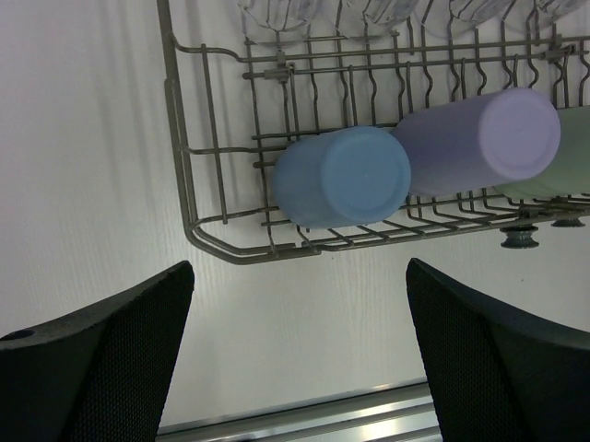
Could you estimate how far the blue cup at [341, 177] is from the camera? Roughly 21.6cm from the viewpoint.
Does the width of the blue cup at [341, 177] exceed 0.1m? No
